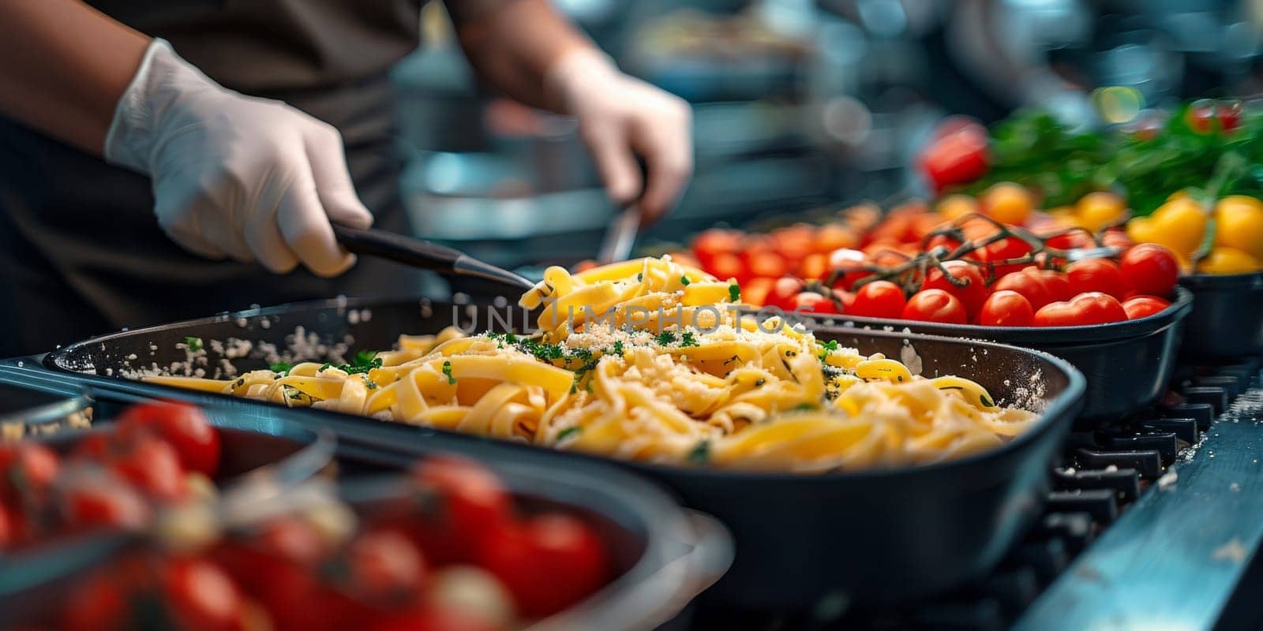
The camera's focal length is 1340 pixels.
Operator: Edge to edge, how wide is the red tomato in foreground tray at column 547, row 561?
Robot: approx. 32 mm
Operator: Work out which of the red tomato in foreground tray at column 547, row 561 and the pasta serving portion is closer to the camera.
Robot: the red tomato in foreground tray
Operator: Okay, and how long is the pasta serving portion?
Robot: approx. 357 mm
